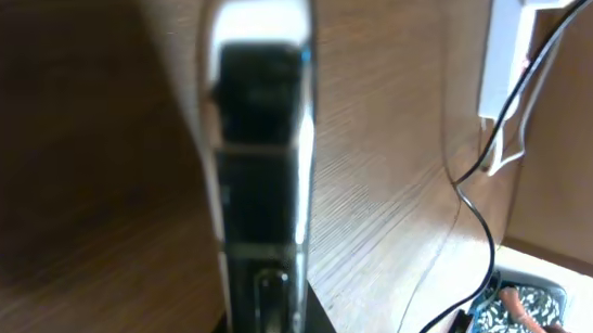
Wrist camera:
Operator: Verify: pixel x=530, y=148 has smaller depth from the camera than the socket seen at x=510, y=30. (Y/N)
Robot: N
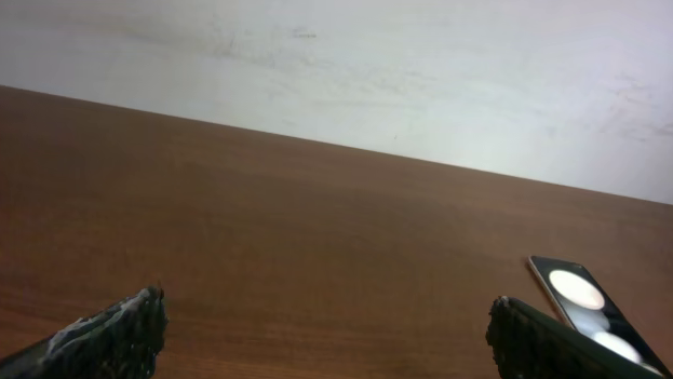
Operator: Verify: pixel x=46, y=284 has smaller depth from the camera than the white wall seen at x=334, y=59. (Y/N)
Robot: Y
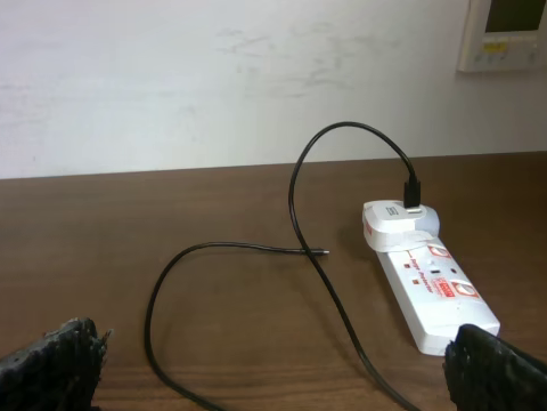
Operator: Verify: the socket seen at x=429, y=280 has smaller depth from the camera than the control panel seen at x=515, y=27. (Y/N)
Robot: Y
